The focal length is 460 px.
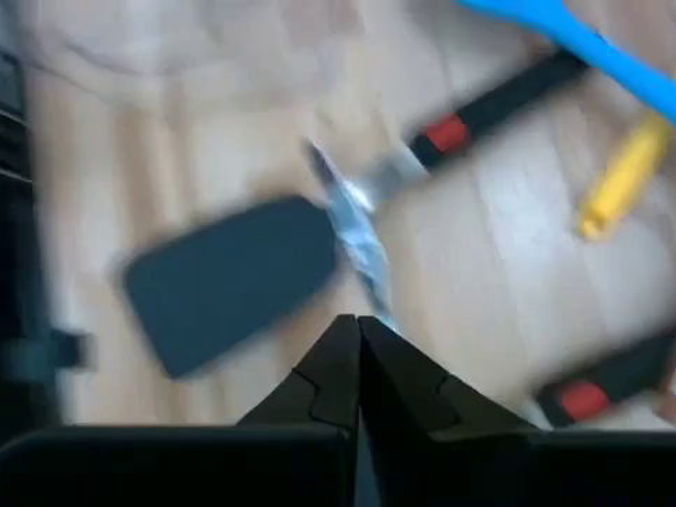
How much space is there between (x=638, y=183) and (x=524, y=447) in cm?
25.6

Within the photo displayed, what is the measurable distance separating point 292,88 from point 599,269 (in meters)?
0.20

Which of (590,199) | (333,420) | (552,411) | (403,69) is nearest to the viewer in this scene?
(333,420)

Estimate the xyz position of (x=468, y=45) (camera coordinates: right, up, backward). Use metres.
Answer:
(0.076, 0.122, -0.273)

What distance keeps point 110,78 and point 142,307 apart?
0.572 feet

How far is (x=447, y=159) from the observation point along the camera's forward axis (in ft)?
0.80

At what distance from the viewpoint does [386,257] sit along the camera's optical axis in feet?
0.87

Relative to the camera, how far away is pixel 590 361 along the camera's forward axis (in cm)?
24.1

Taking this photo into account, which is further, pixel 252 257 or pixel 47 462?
pixel 252 257

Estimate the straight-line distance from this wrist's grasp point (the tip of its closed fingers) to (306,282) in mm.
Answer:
148

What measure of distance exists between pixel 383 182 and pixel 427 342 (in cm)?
9.2

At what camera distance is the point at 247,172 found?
28.4cm

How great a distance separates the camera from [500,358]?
0.819 ft

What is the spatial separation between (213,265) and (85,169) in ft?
0.43

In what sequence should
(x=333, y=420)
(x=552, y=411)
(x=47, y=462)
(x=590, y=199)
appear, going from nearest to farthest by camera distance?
1. (x=47, y=462)
2. (x=333, y=420)
3. (x=552, y=411)
4. (x=590, y=199)

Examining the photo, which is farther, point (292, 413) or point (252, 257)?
point (252, 257)

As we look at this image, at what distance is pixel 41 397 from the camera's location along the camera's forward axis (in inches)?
11.25

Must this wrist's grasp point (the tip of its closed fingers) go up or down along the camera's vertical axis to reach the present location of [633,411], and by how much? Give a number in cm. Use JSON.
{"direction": "down", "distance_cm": 6.0}

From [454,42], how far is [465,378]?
0.19m

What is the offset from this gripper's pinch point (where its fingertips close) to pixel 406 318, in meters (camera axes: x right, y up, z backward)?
(0.033, -0.018, -0.150)

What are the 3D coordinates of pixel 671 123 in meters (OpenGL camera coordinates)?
(0.162, 0.064, -0.231)

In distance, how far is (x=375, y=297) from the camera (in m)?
0.26

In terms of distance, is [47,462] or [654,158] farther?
[654,158]

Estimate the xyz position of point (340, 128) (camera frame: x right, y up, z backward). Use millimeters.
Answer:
(1, 75, -279)

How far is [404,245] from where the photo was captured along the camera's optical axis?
10.43 inches

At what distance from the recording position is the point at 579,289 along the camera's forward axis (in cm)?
24.8

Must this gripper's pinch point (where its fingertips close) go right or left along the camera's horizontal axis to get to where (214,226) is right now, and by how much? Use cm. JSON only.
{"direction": "left", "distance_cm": 7.4}
